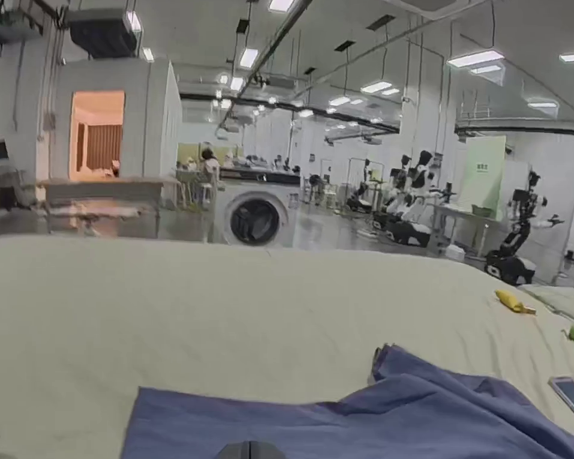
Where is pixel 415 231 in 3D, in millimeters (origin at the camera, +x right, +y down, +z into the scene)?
(2061, -18, 5252)

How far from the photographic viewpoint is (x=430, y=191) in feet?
17.25

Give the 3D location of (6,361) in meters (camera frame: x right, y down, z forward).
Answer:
(-0.386, 0.165, 0.332)

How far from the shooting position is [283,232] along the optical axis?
2488mm

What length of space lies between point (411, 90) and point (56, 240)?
26.876 feet

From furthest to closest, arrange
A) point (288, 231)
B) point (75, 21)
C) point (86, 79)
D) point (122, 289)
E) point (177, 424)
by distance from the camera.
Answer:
1. point (86, 79)
2. point (75, 21)
3. point (288, 231)
4. point (122, 289)
5. point (177, 424)

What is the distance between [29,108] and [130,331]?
6.94 m

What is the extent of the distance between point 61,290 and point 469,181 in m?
6.48

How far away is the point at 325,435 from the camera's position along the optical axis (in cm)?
32.7

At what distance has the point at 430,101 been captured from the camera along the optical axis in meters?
7.25

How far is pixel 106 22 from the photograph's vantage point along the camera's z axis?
4.63 metres

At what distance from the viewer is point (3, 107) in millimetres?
4773

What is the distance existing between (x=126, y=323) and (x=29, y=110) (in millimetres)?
6905

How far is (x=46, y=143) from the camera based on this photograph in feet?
18.34

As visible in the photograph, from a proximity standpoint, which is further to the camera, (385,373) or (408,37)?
(408,37)

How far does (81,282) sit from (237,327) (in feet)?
1.25

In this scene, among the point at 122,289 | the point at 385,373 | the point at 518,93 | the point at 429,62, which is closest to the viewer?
the point at 385,373

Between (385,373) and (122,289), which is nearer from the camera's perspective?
(385,373)

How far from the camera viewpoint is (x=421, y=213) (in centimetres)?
565.4

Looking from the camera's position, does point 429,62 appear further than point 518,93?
No

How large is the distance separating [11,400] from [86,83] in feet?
24.86

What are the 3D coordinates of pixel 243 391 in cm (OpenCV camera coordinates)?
(-5.3, 20.5, 39.5)

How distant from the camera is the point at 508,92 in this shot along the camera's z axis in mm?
8836
